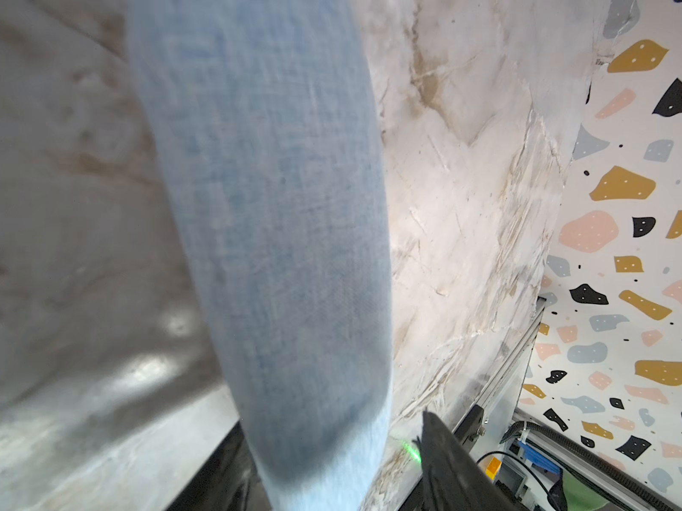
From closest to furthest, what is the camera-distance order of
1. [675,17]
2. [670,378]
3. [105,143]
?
[105,143] → [675,17] → [670,378]

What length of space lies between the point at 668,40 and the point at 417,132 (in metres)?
0.340

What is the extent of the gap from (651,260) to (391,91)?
1.410 feet

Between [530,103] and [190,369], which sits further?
[530,103]

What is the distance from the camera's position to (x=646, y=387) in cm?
39.9

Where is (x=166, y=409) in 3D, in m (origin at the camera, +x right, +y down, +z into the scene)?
(-0.054, 0.045, 0.087)

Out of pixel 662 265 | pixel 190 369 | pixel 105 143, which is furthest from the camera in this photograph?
pixel 662 265

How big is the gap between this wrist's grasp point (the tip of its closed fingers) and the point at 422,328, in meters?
0.112

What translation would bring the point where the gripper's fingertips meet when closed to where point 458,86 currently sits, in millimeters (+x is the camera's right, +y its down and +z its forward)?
(56, -129, 45)

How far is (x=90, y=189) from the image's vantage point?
62mm

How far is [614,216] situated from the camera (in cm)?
35.3

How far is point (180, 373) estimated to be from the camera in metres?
0.087

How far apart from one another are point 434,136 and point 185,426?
0.494 ft

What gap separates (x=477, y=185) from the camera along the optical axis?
7.23 inches

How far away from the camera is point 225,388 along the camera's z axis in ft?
0.328

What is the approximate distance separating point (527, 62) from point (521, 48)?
1.5 cm

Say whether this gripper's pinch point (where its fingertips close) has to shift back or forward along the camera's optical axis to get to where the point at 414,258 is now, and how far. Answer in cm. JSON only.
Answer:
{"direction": "forward", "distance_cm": 6.4}

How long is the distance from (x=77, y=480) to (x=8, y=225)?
0.219ft

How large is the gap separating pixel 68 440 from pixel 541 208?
361 millimetres

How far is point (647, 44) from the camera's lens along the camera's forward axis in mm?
285

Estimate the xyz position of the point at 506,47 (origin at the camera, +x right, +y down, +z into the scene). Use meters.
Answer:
(0.089, -0.105, 0.158)

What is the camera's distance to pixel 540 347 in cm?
48.9

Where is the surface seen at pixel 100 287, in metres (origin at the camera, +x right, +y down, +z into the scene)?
(-0.057, 0.007, 0.068)

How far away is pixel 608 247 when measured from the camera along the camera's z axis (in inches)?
14.53

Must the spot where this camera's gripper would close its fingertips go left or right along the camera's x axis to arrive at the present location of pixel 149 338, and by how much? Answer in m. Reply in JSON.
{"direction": "left", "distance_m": 0.053}

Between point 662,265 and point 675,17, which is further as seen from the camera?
point 662,265

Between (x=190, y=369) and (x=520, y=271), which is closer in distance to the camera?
(x=190, y=369)
